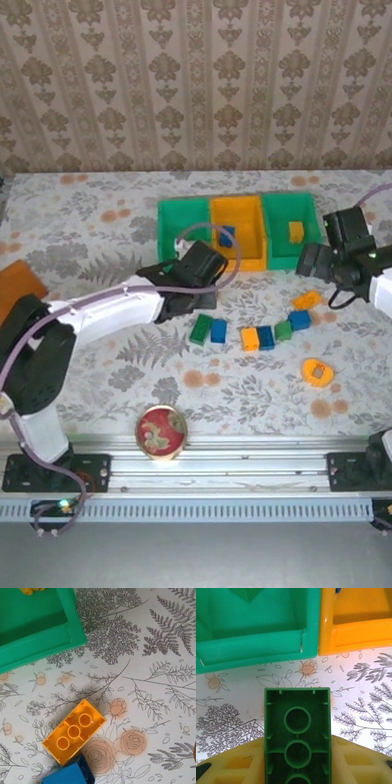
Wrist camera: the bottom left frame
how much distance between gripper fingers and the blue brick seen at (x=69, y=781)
Roughly 4.9 in

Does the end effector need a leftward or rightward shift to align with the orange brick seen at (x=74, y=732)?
Left

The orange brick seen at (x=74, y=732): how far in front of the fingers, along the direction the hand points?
Roughly 3.7 in

